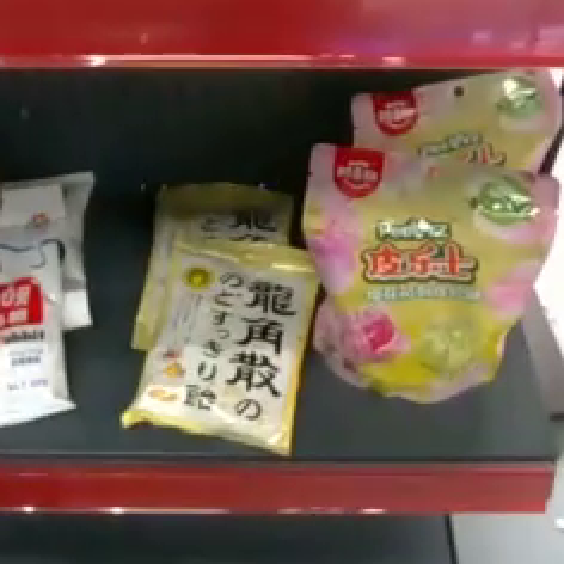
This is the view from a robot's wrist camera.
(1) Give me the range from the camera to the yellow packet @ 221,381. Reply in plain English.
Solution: Around 62.3 centimeters.
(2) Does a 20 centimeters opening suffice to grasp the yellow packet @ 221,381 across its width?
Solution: yes
